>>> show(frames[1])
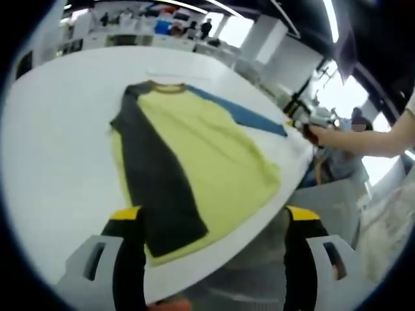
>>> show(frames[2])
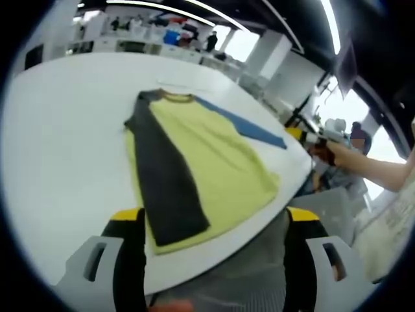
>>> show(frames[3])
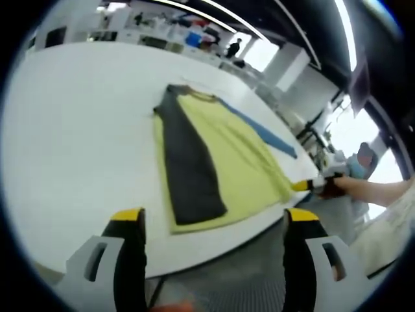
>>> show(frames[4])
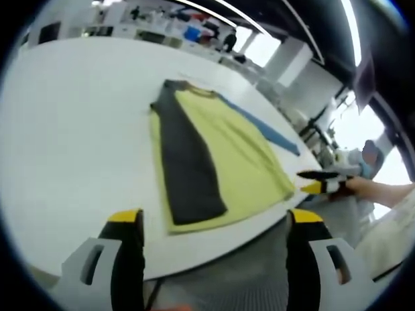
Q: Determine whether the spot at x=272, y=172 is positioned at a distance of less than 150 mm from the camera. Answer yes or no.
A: No.
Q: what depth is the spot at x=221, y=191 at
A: 238 mm.
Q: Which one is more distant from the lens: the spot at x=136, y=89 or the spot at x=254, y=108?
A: The spot at x=254, y=108.
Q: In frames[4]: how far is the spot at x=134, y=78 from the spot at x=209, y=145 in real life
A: 308 mm.
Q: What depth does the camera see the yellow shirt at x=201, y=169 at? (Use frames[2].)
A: 273 mm.
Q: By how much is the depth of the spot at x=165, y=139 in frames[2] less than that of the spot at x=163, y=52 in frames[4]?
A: 379 mm.
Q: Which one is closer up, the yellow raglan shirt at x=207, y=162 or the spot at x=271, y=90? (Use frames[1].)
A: The yellow raglan shirt at x=207, y=162.
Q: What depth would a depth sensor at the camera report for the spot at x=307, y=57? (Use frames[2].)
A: 3153 mm.
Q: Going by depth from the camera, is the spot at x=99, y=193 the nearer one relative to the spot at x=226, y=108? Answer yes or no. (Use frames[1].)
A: Yes.
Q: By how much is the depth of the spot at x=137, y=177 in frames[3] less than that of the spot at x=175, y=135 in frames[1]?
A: 96 mm.
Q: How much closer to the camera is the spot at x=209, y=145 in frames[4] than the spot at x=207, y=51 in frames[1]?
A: 1688 mm.
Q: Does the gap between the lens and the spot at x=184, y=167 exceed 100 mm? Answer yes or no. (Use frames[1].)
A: Yes.
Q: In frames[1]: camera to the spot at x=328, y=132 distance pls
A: 352 mm.
